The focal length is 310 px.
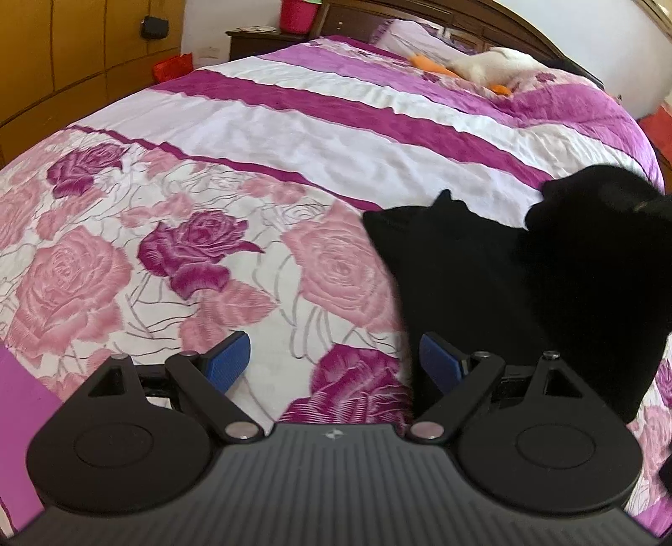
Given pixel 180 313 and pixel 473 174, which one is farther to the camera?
pixel 473 174

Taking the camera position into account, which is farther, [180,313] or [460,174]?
[460,174]

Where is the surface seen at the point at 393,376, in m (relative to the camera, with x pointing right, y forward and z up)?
(0.035, 0.178, -0.068)

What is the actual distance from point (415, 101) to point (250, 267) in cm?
68.2

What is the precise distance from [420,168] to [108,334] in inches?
14.96

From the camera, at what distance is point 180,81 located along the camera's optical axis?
551 millimetres

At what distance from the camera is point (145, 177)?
0.899ft

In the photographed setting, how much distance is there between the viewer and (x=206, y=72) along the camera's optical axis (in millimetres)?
624

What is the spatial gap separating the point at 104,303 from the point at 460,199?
376 millimetres

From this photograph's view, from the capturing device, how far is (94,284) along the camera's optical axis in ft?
0.57

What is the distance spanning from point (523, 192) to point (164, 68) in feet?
7.57

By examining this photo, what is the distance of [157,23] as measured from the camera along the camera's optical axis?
1349 mm

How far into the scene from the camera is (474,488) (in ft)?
0.14

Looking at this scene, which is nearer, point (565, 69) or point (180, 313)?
point (180, 313)

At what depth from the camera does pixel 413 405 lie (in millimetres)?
166

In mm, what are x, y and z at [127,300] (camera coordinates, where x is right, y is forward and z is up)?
(-138, 175, -24)

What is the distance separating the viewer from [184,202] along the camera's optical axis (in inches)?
10.09
